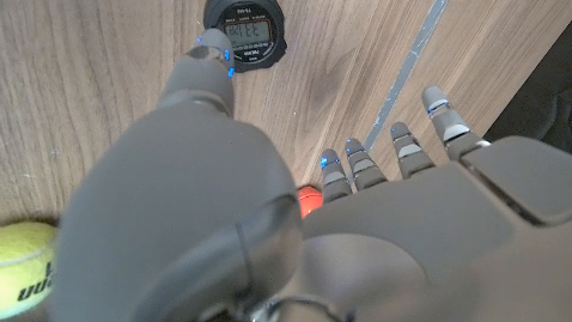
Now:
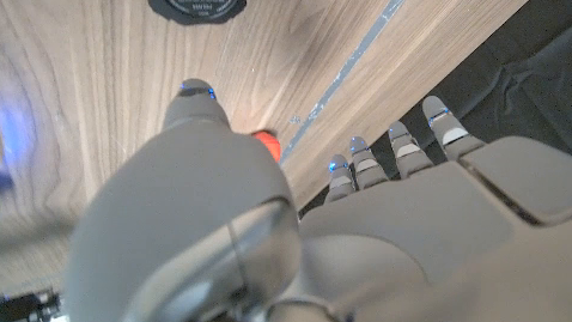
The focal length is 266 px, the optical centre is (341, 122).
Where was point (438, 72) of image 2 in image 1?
[485, 115]
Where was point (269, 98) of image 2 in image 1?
[312, 146]
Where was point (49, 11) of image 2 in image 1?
[137, 59]
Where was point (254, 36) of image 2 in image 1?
[294, 77]
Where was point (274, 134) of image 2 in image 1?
[319, 189]
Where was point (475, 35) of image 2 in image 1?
[516, 69]
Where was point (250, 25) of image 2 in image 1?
[290, 67]
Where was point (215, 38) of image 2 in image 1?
[261, 82]
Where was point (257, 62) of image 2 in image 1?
[298, 105]
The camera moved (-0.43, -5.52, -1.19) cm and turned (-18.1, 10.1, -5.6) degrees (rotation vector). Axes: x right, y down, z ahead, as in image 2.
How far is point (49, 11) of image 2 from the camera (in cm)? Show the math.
Match in image 1: (137, 59)
Lens distortion: small, but non-square pixels can throw off triangulation
Depth by eye ~ 15.9 cm
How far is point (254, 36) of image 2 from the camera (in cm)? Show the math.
Match in image 1: (294, 77)
Lens distortion: small, but non-square pixels can throw off triangulation
Depth by eye ~ 23.9 cm
